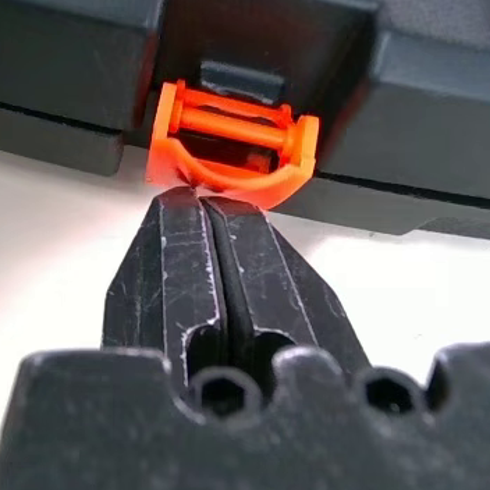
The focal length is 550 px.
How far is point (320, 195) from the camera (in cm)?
11.9
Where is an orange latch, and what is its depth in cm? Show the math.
Position in the image: (231, 138)
Edges: (151, 128), (315, 166)
Span in the image = sqrt((315 - 151)**2 + (166 - 128)**2) = 168 px
Actual span ~ 2.9 cm
Distance from the camera = focal length * actual span / span in the image = 550 * 2.9 / 168 = 9.5 cm
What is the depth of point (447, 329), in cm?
12.6
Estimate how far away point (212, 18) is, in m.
0.092
